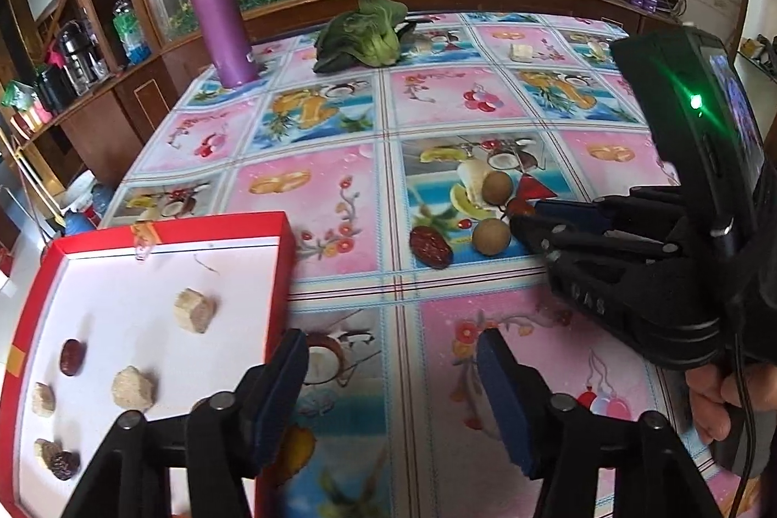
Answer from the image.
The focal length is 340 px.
### Toward the purple bottle in the image: is the longan moved up or down?
up

### Judging by the photo, is the longan more to the left or more to the right than the leafy green vegetable?
right

### If the robot picked up the purple bottle and carried it to the red box at [279, 284], would that object end up farther from the camera or closer to it than where it started?
closer

### Compared with the purple bottle, which side is the longan on in the image, left or right?
right

### In the picture, does the path from the leafy green vegetable to the longan go down or up?
down

